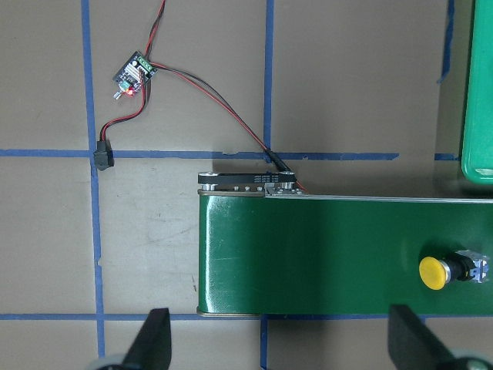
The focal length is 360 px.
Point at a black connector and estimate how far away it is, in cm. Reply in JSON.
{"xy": [103, 154], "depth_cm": 47.4}
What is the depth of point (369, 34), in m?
0.478
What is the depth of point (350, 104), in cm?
49.0
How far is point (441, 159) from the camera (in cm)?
50.4
